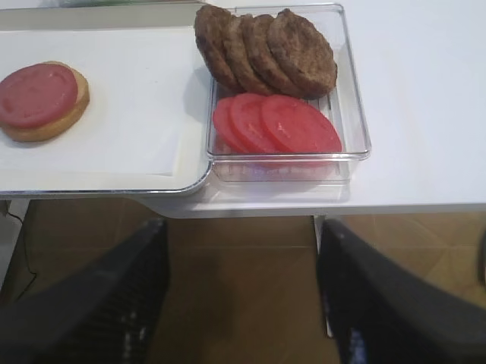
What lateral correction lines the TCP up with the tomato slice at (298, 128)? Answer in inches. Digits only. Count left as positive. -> -1.9
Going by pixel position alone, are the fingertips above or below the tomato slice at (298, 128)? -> below
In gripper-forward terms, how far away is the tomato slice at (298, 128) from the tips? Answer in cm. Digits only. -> 21.4
